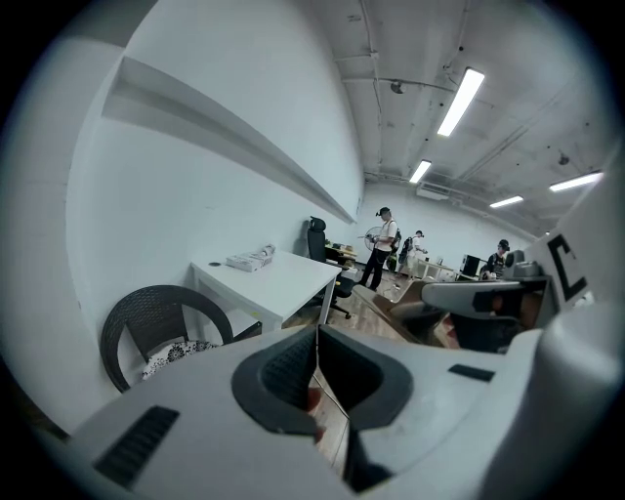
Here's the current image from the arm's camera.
> From the camera, how far is the surface at 336,180?
A) 125.7 inches
B) 49.7 inches
C) 79.0 inches
C
> Quick one: depth of the surface at 257,367?
A) 2.0 inches
B) 1.1 inches
A
> Tell me the distance between the camera and the surface at 275,129.
A) 29.2 inches
B) 53.0 inches
A
